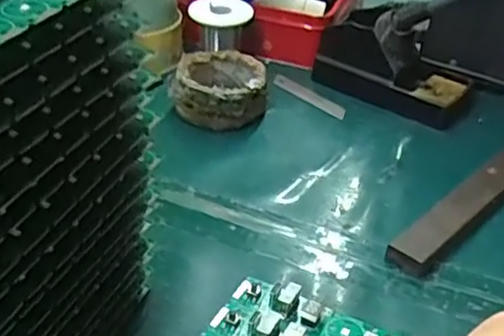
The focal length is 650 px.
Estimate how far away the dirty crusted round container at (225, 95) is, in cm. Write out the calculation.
Edge pixels: (171, 90), (266, 90)
Real size: about 9.1 cm
Size in pixels = 266 - 171 = 95 px
Depth = focal length * real size / size in pixels = 650 * 9.1 / 95 = 62.3 cm
